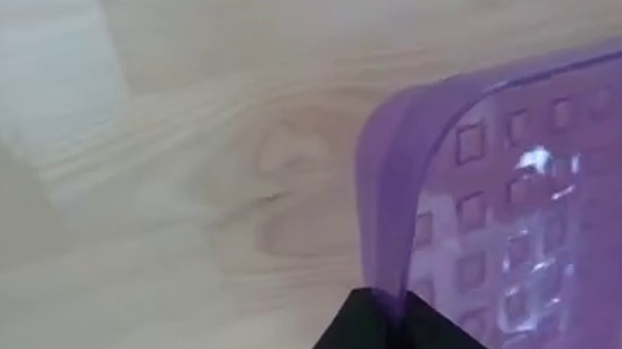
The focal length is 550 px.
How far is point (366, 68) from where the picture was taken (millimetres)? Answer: ~194 millimetres
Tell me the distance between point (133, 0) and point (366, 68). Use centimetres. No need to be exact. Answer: ~8 centimetres
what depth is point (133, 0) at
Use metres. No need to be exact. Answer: ~0.18 metres
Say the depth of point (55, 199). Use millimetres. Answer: ~189 millimetres
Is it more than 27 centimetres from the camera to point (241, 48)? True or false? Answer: false
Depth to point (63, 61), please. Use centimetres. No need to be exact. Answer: ~18 centimetres
